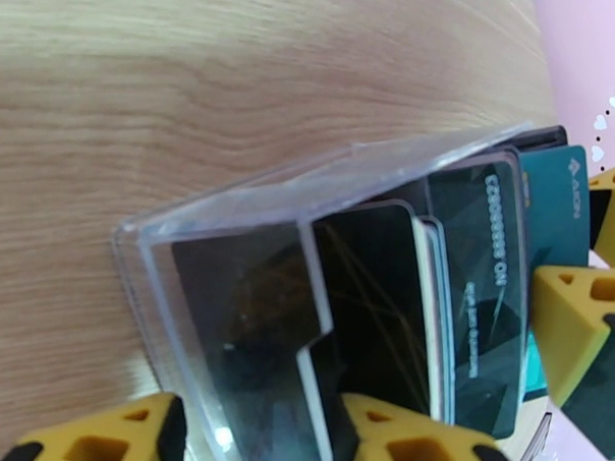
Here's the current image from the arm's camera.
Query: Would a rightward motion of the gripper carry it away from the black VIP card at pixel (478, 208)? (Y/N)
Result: N
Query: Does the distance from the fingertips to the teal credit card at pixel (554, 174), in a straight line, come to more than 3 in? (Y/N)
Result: Y
